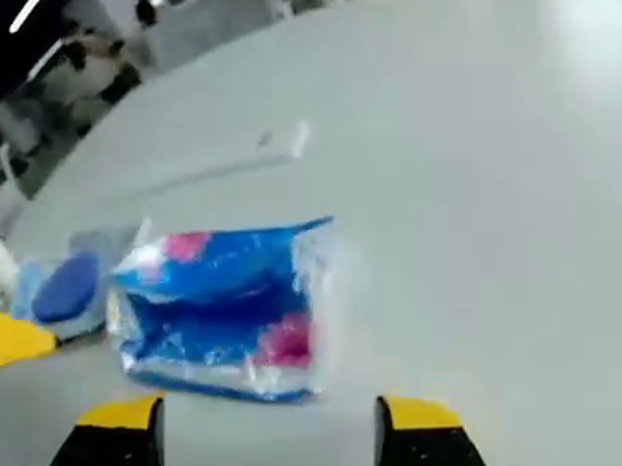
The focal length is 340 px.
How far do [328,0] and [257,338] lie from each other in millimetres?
2490

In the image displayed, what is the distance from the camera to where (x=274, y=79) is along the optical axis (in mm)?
430

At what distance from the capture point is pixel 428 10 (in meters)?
0.44

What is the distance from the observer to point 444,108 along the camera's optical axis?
0.25m

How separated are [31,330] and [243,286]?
112mm

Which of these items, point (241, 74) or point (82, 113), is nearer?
point (241, 74)

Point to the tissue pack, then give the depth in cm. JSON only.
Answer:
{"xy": [224, 307], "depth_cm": 17.2}

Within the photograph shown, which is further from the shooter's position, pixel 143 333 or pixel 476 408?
pixel 143 333

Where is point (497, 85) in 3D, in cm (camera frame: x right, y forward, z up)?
(16.7, 24.7, 12.7)

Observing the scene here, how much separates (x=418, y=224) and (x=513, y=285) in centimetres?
6.5

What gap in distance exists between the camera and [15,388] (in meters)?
0.21

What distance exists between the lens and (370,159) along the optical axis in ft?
0.79

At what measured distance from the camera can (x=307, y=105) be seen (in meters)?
0.33

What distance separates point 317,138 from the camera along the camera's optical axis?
283 millimetres

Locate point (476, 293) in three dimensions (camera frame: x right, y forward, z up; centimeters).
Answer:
(7.9, 14.7, -2.7)

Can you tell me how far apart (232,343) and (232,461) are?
0.206 ft

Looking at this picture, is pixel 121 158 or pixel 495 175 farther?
pixel 121 158

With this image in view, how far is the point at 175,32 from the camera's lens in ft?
2.82
